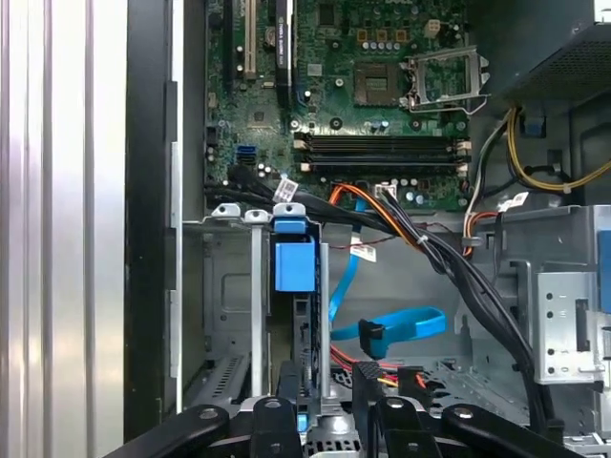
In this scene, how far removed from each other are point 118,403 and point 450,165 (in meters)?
0.372

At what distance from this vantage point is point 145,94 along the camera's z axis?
7.45 inches

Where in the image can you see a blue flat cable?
(401, 325)

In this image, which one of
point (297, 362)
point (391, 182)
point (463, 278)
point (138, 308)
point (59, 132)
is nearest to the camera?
point (138, 308)

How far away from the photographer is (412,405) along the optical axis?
111mm

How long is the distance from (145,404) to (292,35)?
261 millimetres

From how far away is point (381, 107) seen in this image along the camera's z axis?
1.158 feet

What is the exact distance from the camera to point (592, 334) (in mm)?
205

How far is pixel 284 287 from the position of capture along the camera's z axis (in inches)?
8.04

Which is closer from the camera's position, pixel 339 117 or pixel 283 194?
pixel 283 194

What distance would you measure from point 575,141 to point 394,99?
0.183 m

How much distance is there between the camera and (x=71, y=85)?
0.364 metres

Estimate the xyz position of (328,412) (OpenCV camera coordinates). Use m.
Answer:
(0.015, 0.104, 0.218)

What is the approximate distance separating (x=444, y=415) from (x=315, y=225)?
124 mm

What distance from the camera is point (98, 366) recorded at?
0.355 m

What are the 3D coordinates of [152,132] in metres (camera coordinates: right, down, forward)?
(-0.076, -0.051, 0.189)

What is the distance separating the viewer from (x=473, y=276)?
10.87 inches

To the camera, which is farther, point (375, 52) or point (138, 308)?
point (375, 52)
